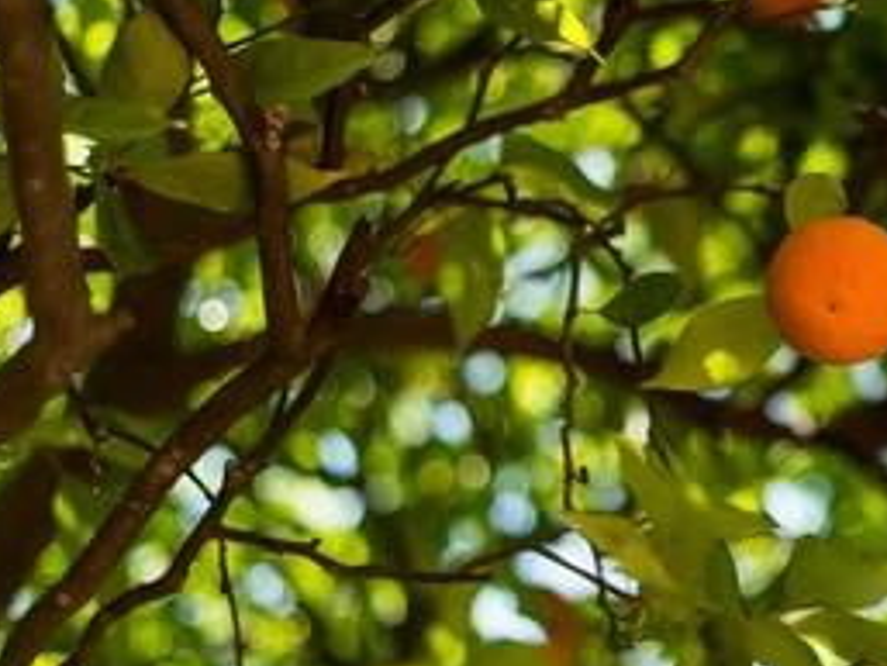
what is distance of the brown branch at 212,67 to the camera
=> 1.64 meters
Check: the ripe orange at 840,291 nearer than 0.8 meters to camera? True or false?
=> false
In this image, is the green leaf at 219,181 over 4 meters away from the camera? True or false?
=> false
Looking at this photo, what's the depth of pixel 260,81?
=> 1.71 meters
